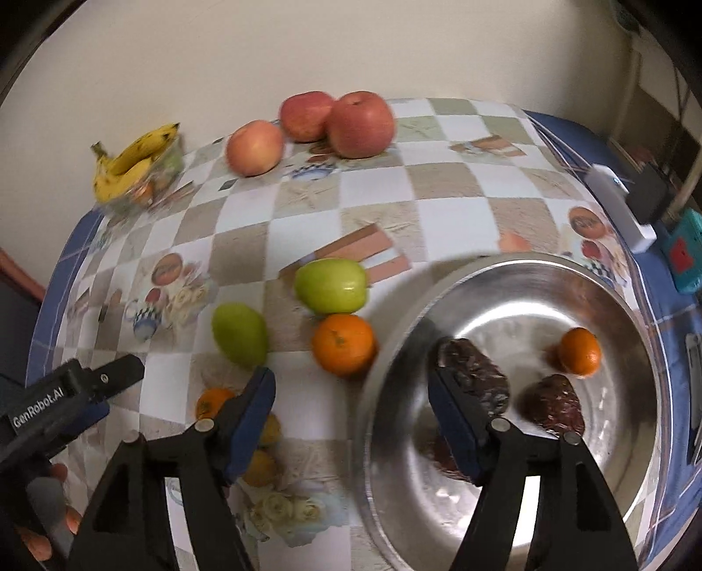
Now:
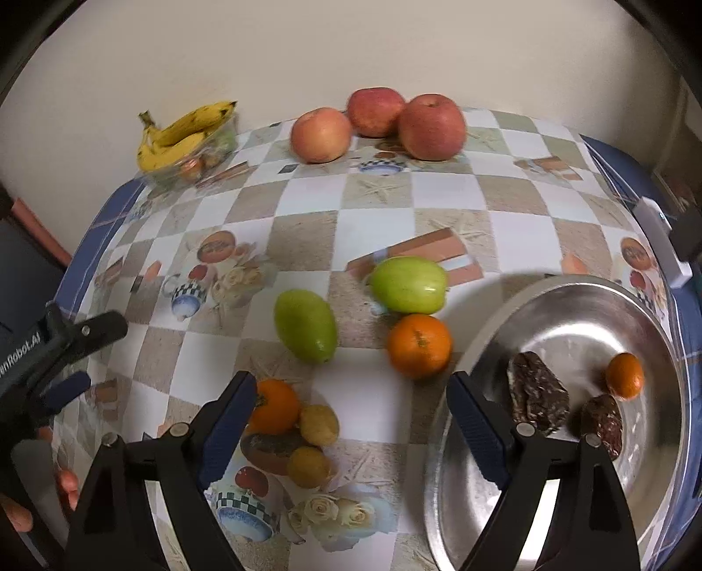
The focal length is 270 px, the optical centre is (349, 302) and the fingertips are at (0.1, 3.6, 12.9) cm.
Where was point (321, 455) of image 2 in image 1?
[266, 455]
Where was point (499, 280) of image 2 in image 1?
[429, 268]
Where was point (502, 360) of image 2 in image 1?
[433, 350]
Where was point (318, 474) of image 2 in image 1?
[263, 473]
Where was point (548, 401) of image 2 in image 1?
[481, 388]
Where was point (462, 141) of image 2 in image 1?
[391, 134]
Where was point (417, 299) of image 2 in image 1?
[336, 300]
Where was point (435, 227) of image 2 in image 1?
[360, 225]
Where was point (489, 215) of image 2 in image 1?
[417, 205]
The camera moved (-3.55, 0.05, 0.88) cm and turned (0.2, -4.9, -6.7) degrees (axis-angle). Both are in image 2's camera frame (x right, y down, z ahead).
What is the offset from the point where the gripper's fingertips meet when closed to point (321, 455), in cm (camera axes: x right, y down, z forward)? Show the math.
Same point in image 1: (266, 455)
Lens distortion: too large to triangulate
Depth ≈ 14.3 cm
Right of the camera ≈ -1.7 cm
Down from the camera ≈ 9.2 cm
From the fingertips = (right, down, depth) - fingertips = (-1.7, 9.2, 14.3) - (0.1, 3.6, 12.9) = (-1.8, 5.6, 1.4) cm
Between the fingers? no
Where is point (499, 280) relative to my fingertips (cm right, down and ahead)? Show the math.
Same point in image 1: (429, 268)
Lens distortion: too large to triangulate
Depth ≈ 18.4 cm
Right of the camera ≈ 11.5 cm
Down from the camera ≈ -1.7 cm
From the fingertips = (right, down, depth) - fingertips = (11.5, -1.7, 18.4) - (0.1, 3.6, 12.9) = (11.4, -5.3, 5.5) cm
Between the fingers? no
